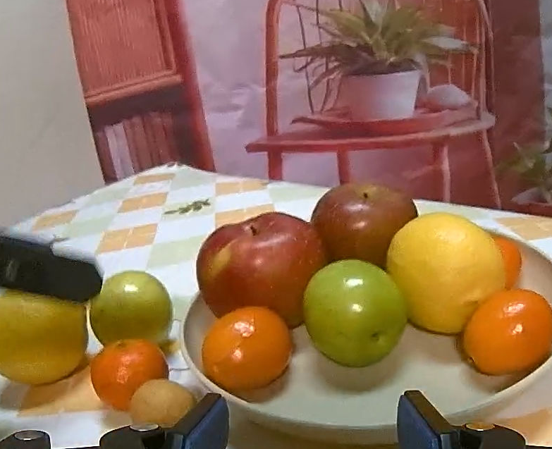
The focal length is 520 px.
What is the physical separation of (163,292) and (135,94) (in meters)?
0.690

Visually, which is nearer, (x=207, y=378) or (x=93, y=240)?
(x=207, y=378)

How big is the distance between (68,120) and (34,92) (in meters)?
0.116

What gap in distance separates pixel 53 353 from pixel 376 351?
162 mm

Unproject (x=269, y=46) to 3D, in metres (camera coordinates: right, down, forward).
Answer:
(-0.014, -0.304, 0.866)

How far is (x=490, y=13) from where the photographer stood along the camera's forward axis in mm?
845

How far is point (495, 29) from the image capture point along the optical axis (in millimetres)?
856

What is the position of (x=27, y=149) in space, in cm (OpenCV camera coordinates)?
(-61.9, -19.9, 120.7)

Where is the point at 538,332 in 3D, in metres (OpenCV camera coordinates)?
(0.106, 0.042, 0.192)

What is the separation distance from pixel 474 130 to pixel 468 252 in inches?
30.57

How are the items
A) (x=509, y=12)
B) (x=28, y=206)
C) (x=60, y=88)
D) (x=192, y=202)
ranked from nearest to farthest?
(x=192, y=202) < (x=509, y=12) < (x=60, y=88) < (x=28, y=206)

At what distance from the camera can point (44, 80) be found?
3.783ft

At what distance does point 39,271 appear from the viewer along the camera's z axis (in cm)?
16.9

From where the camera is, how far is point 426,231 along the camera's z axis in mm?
239

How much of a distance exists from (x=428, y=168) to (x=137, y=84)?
1.786 ft

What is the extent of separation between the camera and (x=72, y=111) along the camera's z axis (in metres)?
1.181

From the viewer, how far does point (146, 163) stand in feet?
3.026

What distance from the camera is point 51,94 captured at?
1.166 meters

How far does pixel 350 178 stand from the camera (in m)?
0.951

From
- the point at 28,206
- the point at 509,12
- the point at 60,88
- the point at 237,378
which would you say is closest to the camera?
the point at 237,378

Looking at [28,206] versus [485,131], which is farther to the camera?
[28,206]

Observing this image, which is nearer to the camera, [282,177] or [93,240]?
[93,240]

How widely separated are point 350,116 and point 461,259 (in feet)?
2.371
